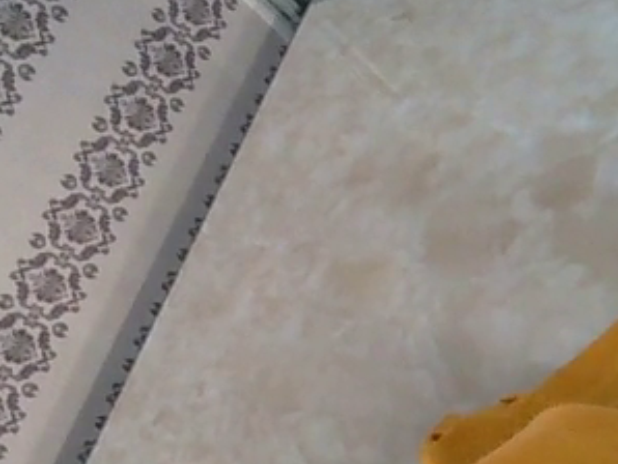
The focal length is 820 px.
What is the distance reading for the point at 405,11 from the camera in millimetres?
666

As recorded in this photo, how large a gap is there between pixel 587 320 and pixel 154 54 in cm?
51.2

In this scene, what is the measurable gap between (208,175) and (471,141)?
33.1cm

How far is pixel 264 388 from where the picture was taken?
0.544 m

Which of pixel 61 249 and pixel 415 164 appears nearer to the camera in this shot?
pixel 415 164

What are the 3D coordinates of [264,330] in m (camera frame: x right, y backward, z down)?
(-0.032, -0.578, 0.070)

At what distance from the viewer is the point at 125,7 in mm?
756

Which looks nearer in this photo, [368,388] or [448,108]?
[368,388]

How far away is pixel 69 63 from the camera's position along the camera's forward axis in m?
0.724

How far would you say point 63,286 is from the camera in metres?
0.722

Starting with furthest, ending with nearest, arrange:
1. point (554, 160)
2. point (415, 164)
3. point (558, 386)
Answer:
point (415, 164)
point (554, 160)
point (558, 386)

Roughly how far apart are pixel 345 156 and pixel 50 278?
28.7 centimetres

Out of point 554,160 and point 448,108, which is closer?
point 554,160

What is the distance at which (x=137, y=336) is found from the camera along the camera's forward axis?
74.5cm

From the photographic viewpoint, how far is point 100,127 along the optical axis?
0.743 m

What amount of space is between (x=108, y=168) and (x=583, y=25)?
1.391 ft

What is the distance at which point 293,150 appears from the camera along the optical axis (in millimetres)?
677

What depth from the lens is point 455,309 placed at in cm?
46.4

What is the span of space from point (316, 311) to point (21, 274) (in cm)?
29.4

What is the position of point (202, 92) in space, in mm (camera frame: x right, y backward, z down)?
(-104, -809, -134)

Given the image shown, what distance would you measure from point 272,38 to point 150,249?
24.8cm

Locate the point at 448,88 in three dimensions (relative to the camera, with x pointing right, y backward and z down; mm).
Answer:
(95, -575, -96)

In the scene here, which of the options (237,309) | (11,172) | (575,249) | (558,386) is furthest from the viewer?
(11,172)
